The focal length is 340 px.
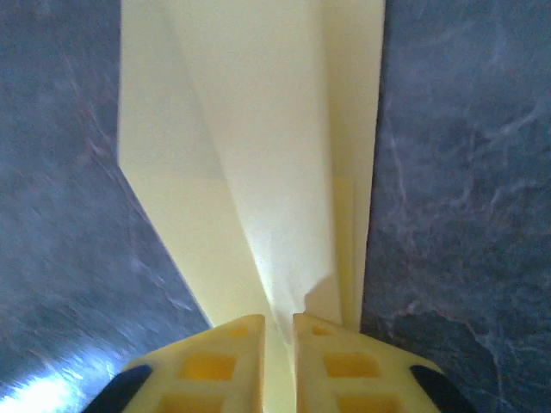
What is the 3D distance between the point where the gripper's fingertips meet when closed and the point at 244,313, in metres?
0.016

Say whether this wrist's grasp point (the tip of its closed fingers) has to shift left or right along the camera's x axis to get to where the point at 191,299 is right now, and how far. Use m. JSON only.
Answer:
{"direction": "left", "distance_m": 0.031}

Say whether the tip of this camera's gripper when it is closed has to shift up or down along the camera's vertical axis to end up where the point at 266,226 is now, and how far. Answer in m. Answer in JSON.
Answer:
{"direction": "up", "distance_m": 0.029}

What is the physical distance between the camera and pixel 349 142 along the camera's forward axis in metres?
0.079

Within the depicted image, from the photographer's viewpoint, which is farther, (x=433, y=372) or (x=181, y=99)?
(x=181, y=99)

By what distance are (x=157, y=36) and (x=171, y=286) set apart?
0.286ft

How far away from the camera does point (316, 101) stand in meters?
0.081

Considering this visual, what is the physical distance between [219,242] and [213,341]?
3.8 cm

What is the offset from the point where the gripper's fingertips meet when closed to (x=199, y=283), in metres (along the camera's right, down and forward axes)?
(-0.028, -0.008, 0.022)

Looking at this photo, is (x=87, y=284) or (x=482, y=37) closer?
(x=482, y=37)

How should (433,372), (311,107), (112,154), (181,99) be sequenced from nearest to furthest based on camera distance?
(433,372) → (311,107) → (181,99) → (112,154)

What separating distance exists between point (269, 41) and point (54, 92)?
119 millimetres

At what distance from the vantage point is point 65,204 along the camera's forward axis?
0.157 m

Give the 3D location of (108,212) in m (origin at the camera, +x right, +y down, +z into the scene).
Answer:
(-0.071, 0.004, 0.139)

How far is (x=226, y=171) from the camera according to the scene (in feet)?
0.330

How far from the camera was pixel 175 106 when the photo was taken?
0.364 ft

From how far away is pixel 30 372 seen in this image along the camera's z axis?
0.201 metres

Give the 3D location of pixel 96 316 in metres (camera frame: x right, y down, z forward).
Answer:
(-0.084, 0.052, 0.154)

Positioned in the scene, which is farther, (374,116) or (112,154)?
(112,154)

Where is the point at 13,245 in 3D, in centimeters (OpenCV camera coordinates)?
(-15.5, 2.4, 19.4)

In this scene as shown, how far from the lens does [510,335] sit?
0.069m

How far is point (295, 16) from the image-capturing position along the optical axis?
3.23 inches

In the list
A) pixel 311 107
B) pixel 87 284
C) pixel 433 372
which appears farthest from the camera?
pixel 87 284

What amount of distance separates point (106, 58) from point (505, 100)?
0.133 meters

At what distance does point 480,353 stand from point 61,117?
177 mm

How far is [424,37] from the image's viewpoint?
7.1 centimetres

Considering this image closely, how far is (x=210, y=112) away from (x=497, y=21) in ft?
0.241
